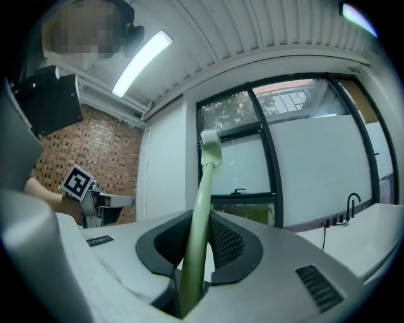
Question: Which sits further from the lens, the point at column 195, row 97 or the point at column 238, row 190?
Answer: It would be the point at column 195, row 97.

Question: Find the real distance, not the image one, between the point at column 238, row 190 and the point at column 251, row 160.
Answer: Close to 1.4 ft.

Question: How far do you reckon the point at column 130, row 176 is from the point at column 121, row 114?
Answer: It's about 4.5 ft.

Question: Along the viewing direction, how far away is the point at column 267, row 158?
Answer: I'd say 3.5 ft.

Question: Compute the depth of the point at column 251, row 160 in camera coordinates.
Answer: 3.9 ft, roughly.

